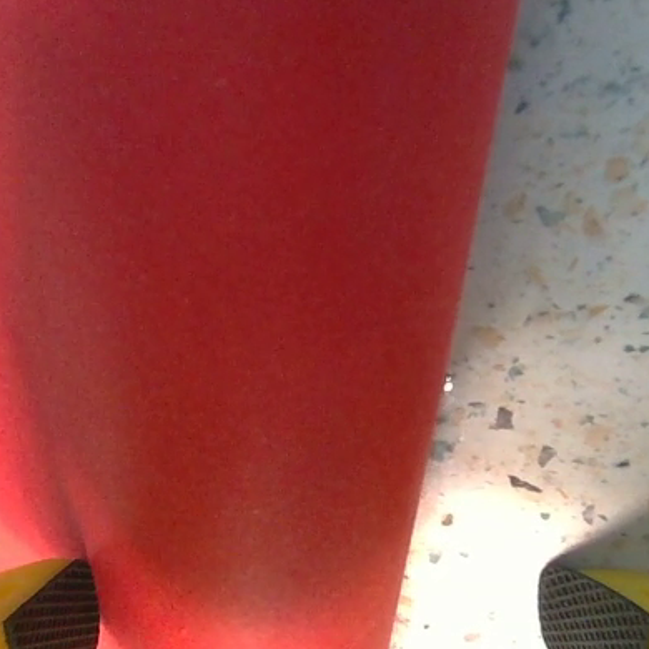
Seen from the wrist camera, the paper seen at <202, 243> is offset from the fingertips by 14 mm left.
